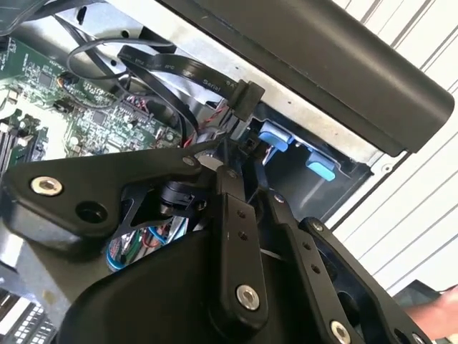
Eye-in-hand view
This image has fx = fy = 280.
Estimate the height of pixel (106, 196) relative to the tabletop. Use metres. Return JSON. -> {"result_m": 0.229}
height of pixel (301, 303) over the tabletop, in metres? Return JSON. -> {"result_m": 0.242}
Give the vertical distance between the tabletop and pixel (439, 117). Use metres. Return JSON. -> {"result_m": 0.162}
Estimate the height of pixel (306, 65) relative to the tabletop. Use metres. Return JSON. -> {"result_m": 0.163}
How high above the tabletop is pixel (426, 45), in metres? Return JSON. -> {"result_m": 0.000}
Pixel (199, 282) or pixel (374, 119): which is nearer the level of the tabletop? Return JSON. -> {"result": "pixel (374, 119)"}
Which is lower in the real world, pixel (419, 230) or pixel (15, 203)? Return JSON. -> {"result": "pixel (419, 230)"}
